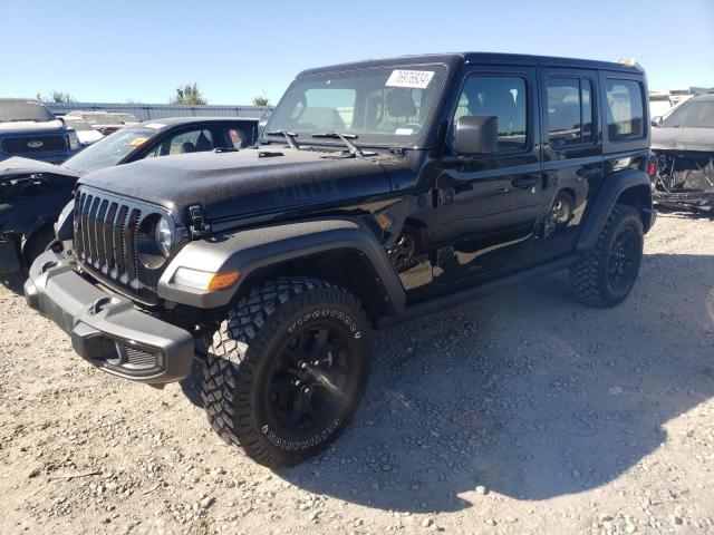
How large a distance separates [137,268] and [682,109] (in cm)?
955

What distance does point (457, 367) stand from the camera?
3.84m

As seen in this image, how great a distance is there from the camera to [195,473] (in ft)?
9.02

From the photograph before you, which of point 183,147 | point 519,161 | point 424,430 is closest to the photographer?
point 424,430

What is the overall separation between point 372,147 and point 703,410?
2548 mm

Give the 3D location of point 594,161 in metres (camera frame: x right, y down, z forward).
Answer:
(1.91, -0.86, 4.45)

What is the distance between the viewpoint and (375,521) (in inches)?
96.6

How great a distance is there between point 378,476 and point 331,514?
34 centimetres

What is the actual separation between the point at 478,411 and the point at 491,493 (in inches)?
28.2

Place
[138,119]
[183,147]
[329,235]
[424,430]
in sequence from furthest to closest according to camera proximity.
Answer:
[138,119] → [183,147] → [424,430] → [329,235]

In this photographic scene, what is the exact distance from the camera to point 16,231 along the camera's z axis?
461 cm

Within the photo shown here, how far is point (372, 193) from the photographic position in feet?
9.75

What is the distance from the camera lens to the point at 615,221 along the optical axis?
15.4 feet

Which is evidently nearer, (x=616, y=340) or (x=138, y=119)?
(x=616, y=340)

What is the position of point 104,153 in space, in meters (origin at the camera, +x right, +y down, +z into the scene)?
(-2.77, -1.25, 6.05)

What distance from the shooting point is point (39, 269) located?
331 cm

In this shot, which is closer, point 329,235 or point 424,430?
point 329,235

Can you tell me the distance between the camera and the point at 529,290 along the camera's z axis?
5.42m

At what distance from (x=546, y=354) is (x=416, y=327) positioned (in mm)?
1001

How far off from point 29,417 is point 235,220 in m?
1.87

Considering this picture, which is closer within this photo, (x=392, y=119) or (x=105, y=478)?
(x=105, y=478)

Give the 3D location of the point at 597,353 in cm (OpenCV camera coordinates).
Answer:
(177, 64, 405)

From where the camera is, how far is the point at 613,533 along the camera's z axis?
2.36 metres
